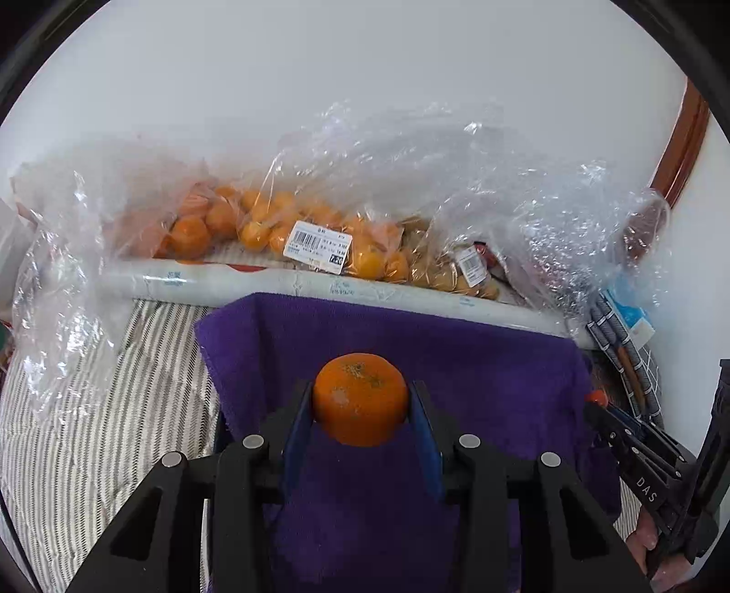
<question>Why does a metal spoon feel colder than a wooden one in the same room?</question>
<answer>Metal conducts heat away from your hand faster than wood does.</answer>
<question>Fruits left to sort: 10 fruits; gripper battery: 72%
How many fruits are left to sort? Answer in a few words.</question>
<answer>10 fruits</answer>
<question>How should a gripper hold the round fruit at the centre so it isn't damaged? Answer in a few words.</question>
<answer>Gently, without squeezing hard</answer>
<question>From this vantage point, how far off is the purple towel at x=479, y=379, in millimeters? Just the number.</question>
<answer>219</answer>
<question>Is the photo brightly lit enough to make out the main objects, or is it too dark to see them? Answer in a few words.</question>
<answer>Bright enough to see them</answer>
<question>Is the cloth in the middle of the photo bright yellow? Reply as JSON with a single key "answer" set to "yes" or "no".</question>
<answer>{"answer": "no"}</answer>
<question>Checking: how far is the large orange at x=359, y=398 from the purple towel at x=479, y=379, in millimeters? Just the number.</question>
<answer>157</answer>
